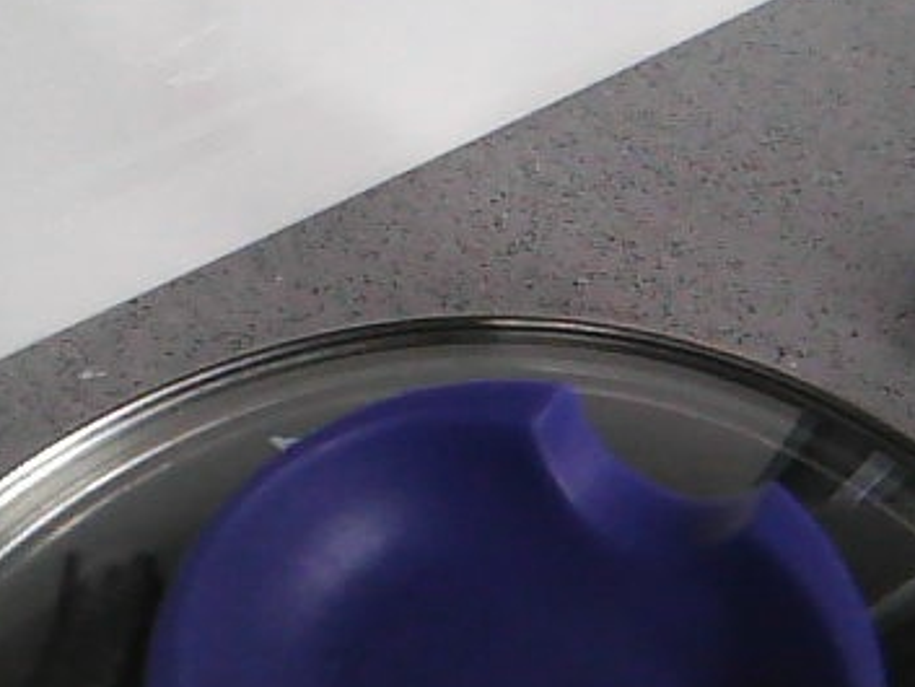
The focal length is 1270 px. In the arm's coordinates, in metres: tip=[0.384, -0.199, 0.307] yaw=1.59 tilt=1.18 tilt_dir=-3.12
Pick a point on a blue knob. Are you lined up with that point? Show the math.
Blue knob: pixel (522, 675)
Spot straight below the gripper: (569, 650)
Offset right in the image ≈ -0.005 m
Offset up in the image ≈ -0.002 m
Image right, in the arm's axes = (cos(yaw), sin(yaw)) = (cos(1.59), sin(1.59)) = (-0.019, 1.000)
Image up, in the arm's axes = (-sin(yaw), cos(yaw)) = (-1.000, -0.019)
Move = offset right × image right + offset up × image up = -0.005 × (-0.019, 1.000) + (-0.002) × (-1.000, -0.019) = (0.002, -0.005) m
Goal = tip + move = (0.384, -0.199) + (0.002, -0.005) = (0.386, -0.204) m
Length of the move = √(0.002² + (-0.005)²) = 0.005 m
Lined up (within 0.02 m)? 0.005 < 0.02, so yes
